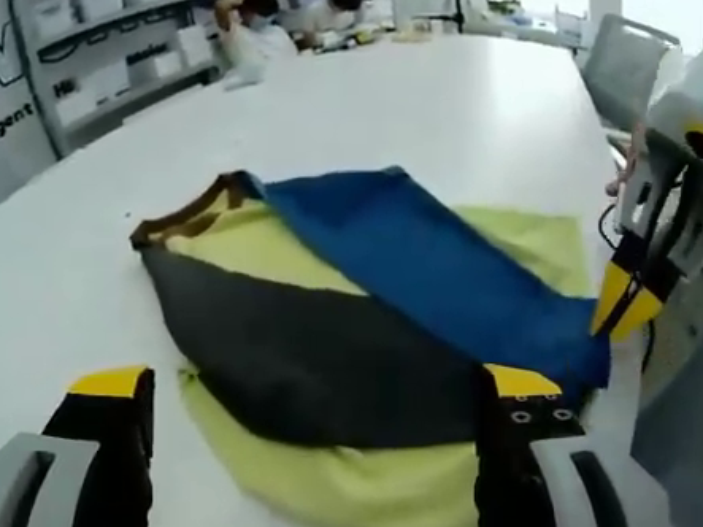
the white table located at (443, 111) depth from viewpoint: 547 mm
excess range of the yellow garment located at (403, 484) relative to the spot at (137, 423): 87 mm
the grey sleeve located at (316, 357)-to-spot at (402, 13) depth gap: 3611 mm
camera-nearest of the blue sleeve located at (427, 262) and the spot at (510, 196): the blue sleeve located at (427, 262)
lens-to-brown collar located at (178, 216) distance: 343 mm
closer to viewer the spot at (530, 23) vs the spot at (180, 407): the spot at (180, 407)
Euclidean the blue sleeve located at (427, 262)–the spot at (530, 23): 3795 mm
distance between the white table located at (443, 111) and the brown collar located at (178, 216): 472 mm
